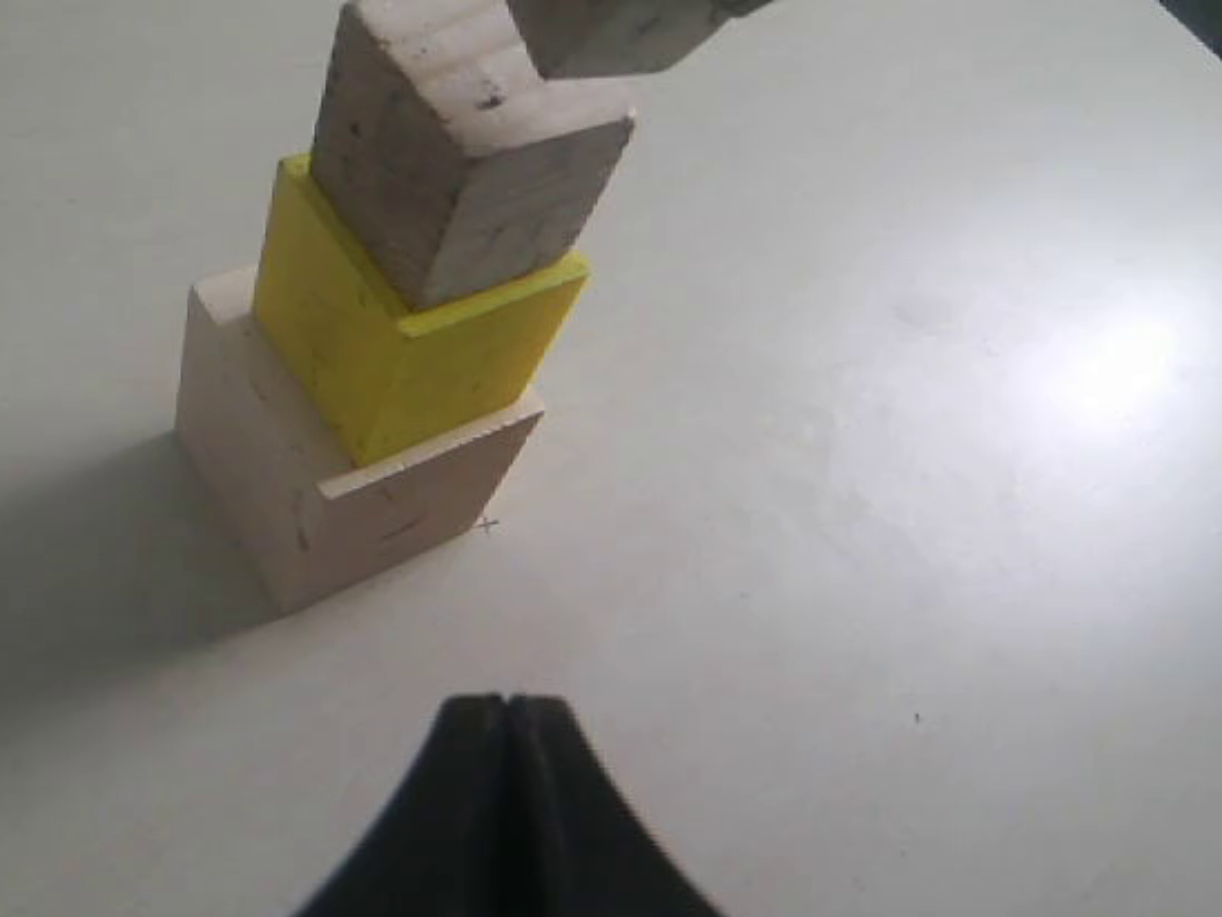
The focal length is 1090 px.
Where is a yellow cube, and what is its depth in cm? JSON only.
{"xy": [391, 373], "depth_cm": 26.8}
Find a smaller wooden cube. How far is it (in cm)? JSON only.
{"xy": [322, 523], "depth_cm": 30.8}
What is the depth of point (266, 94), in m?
0.49
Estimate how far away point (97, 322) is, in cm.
40.1
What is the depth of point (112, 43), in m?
0.47
